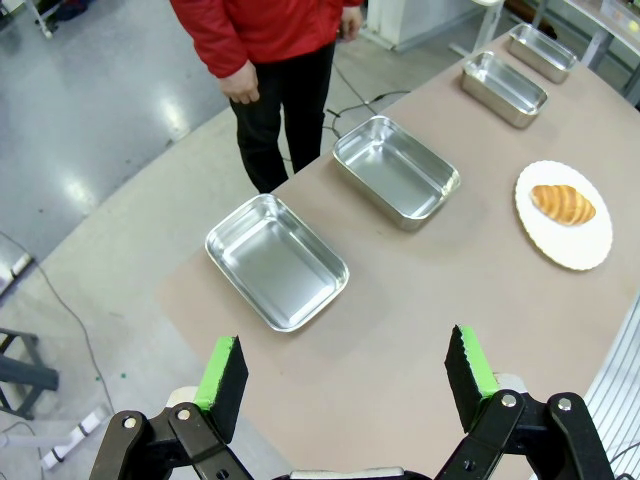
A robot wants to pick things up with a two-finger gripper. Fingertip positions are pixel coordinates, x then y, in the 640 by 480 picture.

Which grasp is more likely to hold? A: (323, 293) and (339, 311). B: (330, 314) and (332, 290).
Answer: A

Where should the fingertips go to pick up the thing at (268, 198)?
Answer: [[236, 301], [251, 287]]

